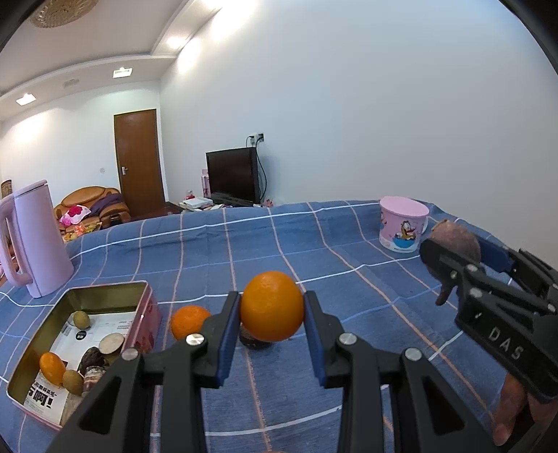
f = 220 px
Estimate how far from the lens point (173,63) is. 103.2 inches
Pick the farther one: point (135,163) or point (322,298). point (135,163)
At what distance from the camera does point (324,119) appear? 47.2 inches
